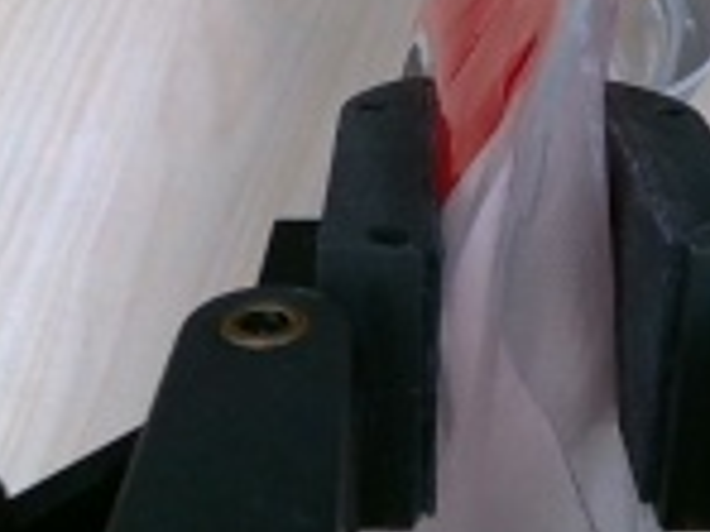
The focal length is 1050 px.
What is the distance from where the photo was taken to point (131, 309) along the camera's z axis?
1.167 feet

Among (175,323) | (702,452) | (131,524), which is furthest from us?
(175,323)

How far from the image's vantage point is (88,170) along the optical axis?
0.368 meters

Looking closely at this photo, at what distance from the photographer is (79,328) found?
1.163 ft

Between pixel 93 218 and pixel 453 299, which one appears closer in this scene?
pixel 453 299

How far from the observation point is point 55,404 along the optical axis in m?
0.348

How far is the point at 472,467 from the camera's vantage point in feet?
0.326

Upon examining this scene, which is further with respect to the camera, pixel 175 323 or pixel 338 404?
pixel 175 323

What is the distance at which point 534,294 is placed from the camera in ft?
0.312

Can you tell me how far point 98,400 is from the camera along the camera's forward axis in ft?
1.143

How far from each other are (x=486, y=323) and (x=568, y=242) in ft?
0.035

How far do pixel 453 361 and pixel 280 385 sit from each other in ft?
0.089

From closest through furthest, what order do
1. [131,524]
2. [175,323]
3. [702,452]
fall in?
[131,524], [702,452], [175,323]

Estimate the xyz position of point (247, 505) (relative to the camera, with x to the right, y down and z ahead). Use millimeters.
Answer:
(-6, 14, 62)

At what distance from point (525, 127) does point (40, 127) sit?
307mm

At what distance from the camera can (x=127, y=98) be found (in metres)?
0.375

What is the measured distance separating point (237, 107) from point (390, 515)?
0.972ft

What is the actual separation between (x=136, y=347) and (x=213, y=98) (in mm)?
91

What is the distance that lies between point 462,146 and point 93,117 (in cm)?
29.2

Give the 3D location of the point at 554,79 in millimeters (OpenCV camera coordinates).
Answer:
(19, -17, 95)

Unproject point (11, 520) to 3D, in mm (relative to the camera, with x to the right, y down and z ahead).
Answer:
(-20, 15, 65)

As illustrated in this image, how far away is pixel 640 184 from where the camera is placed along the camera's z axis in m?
0.091
